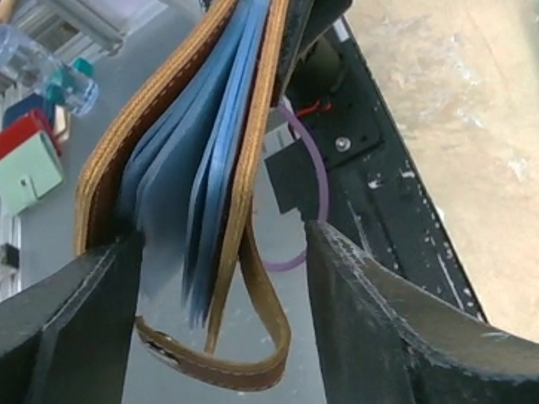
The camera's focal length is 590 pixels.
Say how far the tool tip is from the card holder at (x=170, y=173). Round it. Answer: 0.04 meters
